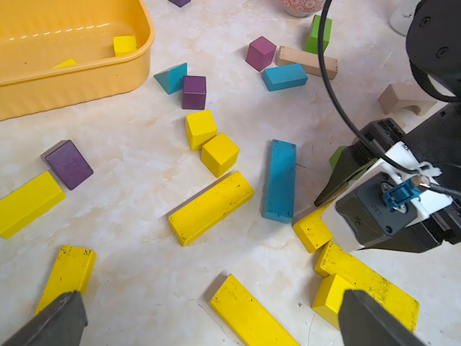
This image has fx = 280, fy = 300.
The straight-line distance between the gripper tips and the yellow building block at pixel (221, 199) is 7.8 inches.
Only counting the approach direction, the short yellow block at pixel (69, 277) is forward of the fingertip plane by 4.2 inches.
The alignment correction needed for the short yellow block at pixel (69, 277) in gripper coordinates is 4.7 inches left and 4.5 inches down.
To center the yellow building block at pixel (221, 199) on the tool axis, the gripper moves 0.5 inches right and 3.5 inches down.
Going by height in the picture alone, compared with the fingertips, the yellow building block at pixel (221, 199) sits higher.
